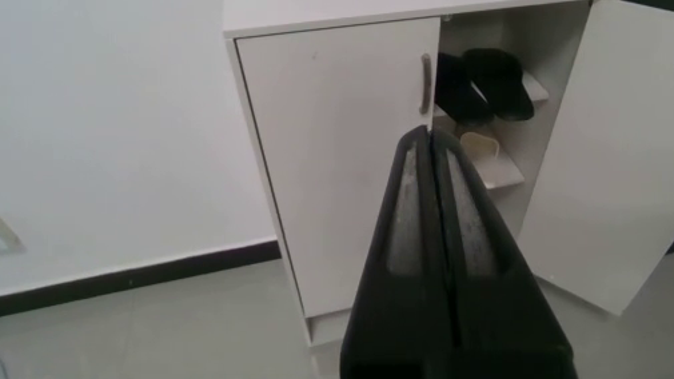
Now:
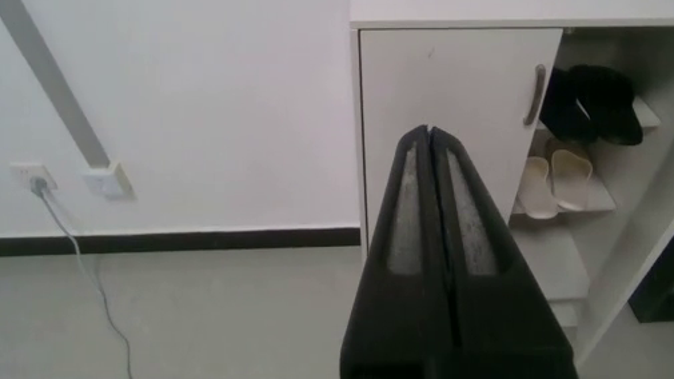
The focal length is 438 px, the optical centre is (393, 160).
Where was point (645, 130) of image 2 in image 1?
[535, 103]
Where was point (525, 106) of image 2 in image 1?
[418, 95]
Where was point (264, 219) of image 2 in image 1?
[182, 247]
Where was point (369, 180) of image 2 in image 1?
[275, 191]
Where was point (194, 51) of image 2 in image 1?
[66, 79]
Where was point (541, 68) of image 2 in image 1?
[426, 57]
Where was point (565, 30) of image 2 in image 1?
[442, 18]
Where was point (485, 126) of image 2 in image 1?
[383, 120]
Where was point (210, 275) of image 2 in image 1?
[129, 317]
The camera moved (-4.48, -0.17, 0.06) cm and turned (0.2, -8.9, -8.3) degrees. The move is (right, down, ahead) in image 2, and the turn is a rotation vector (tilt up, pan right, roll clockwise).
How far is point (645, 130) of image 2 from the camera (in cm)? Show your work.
Match in image 1: (535, 103)
Lens distortion: small
Corrected for the turn = (535, 103) rotated by (-0.2, 8.9, 8.3) degrees = (622, 128)
Parallax in x = 622 − 645 = -23 px
Pixels from centre = 622 − 393 = 229 px
Depth = (focal length × move right − pixels from centre × move ahead) ÷ parallax = (438 × (-4.48) − 229 × 0.06) ÷ (-23) = (-1962.24 − 13.74) ÷ (-23) = -1975.98 ÷ (-23) = 85.9 cm
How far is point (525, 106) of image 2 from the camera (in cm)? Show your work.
Match in image 1: (418, 95)
Lens distortion: small
Corrected for the turn = (418, 95) rotated by (-0.2, 8.9, 8.3) degrees = (496, 104)
Parallax in x = 496 − 525 = -29 px
Pixels from centre = 496 − 393 = 103 px
Depth = (focal length × move right − pixels from centre × move ahead) ÷ parallax = (438 × (-4.48) − 103 × 0.06) ÷ (-29) = (-1962.24 − 6.18) ÷ (-29) = -1968.42 ÷ (-29) = 67.9 cm
